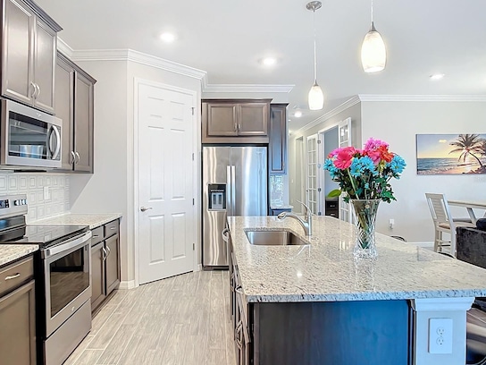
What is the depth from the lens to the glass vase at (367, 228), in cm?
161.4
